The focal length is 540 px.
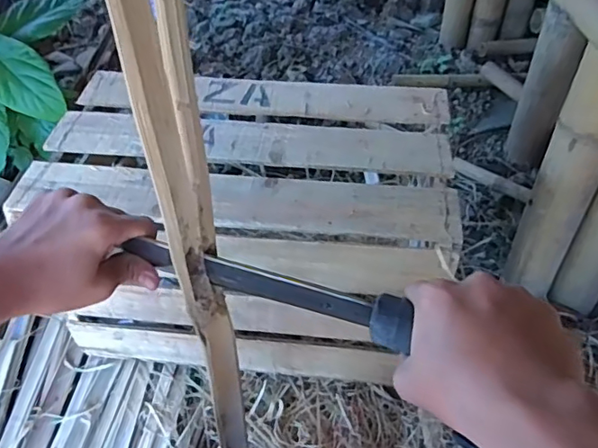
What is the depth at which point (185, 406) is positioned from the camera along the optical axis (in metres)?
0.901

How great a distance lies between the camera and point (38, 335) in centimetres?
99.0

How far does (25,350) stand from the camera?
0.979 meters

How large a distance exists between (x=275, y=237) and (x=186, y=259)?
312mm

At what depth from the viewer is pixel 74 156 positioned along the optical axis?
0.800 metres

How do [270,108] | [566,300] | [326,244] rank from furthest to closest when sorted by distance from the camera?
[566,300], [270,108], [326,244]

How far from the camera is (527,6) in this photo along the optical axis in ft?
5.105

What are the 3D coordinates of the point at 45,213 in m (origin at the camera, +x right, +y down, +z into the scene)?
(-0.181, -0.007, 0.380)

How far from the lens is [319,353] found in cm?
87.3

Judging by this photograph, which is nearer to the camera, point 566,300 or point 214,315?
point 214,315

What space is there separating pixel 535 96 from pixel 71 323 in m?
1.067

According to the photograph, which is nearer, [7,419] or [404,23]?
[7,419]

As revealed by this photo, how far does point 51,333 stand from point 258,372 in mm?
392

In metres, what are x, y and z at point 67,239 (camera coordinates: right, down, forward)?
(-0.158, 0.011, 0.365)

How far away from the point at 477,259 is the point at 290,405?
1.657 feet

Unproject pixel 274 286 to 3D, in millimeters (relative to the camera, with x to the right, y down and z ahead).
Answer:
(-17, 43, 377)

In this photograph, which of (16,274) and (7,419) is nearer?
(16,274)

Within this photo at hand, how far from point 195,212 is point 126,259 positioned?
93 millimetres

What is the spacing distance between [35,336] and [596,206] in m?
0.985

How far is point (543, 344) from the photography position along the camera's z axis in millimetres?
297

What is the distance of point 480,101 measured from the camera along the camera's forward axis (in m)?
1.480

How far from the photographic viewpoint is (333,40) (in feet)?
5.482

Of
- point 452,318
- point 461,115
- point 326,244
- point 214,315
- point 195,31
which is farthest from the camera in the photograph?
point 195,31
